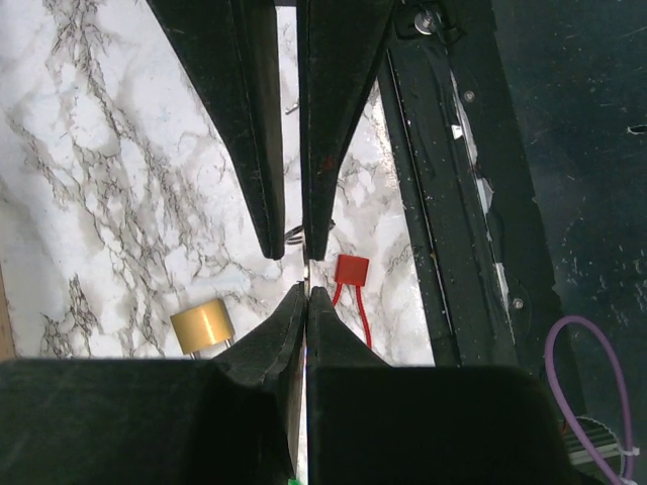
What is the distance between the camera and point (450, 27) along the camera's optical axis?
1.481 feet

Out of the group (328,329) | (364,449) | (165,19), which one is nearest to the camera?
(364,449)

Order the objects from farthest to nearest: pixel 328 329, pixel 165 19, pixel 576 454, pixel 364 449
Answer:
pixel 576 454 → pixel 328 329 → pixel 165 19 → pixel 364 449

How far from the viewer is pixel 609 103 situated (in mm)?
451

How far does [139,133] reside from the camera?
1.472 ft

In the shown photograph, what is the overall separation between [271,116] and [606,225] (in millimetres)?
481

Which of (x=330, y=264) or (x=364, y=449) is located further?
(x=330, y=264)

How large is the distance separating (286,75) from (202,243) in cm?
21.4

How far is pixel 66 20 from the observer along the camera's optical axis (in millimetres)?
454

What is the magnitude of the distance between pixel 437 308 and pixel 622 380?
0.712ft

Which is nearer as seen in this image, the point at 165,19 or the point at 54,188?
the point at 165,19

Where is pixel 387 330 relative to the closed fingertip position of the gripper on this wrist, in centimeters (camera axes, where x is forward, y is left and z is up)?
(29.0, -7.4, -7.4)

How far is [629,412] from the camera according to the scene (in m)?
0.432

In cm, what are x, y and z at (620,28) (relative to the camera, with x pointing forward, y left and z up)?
(45.5, -34.1, 25.3)

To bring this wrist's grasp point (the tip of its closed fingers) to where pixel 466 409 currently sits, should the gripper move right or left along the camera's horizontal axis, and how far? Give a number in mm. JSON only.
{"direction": "right", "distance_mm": 18}

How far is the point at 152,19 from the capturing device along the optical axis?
1.491 feet

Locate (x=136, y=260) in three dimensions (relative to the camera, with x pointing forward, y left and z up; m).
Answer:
(0.443, 0.213, -0.014)

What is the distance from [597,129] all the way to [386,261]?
28.7 centimetres

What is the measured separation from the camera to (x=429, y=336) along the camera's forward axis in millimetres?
440

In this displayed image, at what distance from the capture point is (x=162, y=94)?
0.451 m

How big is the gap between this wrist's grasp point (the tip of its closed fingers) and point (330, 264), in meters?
0.293

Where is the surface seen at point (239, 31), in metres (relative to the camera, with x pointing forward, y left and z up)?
(0.073, 0.016, 0.040)

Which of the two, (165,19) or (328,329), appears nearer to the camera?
(165,19)

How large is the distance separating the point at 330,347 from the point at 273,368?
1.7 centimetres

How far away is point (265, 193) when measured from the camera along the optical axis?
10.2 centimetres

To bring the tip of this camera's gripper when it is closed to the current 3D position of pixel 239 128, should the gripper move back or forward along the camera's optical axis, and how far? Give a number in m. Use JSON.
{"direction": "back", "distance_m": 0.061}
